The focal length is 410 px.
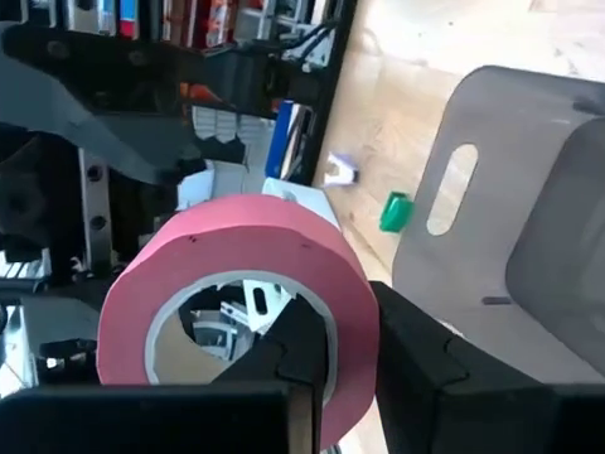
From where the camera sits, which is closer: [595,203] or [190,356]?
[190,356]

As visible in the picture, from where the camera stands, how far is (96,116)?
115 millimetres

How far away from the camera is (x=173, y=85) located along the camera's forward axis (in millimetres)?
152

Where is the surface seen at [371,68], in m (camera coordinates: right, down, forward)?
(0.081, -0.187, 0.481)

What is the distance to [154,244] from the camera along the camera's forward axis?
0.09m

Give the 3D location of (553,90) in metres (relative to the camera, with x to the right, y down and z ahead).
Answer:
(0.120, -0.066, 0.193)

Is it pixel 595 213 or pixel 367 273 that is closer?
pixel 595 213

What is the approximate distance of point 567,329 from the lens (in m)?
0.23

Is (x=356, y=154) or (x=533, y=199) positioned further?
(x=356, y=154)

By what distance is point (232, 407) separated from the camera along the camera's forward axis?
0.03 meters

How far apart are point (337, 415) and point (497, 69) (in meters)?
0.17

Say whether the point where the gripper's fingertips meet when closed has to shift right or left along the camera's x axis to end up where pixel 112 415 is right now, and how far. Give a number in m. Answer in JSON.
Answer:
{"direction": "left", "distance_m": 0.027}

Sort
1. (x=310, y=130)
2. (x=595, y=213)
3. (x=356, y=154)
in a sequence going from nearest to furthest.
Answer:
(x=595, y=213) → (x=356, y=154) → (x=310, y=130)

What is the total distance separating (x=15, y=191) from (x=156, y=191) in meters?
0.05

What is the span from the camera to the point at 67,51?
0.13 meters

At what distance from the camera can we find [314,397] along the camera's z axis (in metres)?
0.06

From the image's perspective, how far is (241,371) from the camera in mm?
61

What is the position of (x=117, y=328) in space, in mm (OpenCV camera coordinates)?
(-39, 21, 85)

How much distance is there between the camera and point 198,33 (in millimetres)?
2148

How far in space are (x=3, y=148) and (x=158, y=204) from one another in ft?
0.20

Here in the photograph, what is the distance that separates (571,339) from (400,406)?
20.1 cm

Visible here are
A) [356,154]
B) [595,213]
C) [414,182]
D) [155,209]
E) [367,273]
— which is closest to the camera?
[155,209]

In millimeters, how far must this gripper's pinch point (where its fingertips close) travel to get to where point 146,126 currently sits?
73

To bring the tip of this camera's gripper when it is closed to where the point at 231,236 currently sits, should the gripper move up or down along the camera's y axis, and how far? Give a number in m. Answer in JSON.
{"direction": "up", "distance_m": 0.018}

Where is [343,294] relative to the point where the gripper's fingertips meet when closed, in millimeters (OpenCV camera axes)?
(-2, -5, -24)

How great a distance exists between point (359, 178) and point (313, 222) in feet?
1.31

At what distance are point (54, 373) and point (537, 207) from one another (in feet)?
0.90
